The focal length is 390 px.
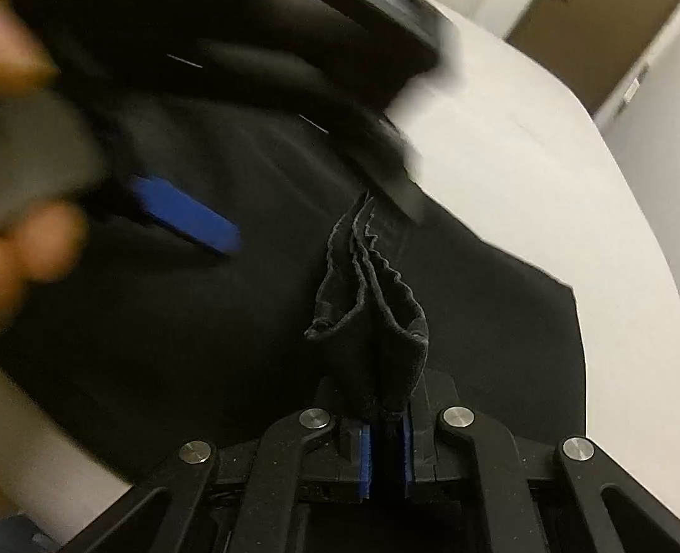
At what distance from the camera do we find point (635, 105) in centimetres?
193.7

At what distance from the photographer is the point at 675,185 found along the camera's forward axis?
1.418m

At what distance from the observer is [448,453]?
0.236ft

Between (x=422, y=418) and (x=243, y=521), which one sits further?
(x=422, y=418)

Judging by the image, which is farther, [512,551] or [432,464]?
[432,464]

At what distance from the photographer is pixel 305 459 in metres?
0.074

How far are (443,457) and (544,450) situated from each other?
22 mm

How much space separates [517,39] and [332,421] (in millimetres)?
2687

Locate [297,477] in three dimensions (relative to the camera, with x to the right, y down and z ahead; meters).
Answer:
(-0.009, 0.037, 0.065)

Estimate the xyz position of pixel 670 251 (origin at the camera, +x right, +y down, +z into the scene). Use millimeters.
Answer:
(1550, -87, 1340)

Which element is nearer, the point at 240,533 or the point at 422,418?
the point at 240,533

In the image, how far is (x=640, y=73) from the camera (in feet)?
5.866

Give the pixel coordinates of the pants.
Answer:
(245,339)

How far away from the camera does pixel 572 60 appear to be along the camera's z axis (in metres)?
1.939

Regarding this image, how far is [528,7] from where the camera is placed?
5.918 feet

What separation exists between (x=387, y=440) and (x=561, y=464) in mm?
40

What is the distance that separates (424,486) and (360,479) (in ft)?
0.041

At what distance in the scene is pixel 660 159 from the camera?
1.582 meters
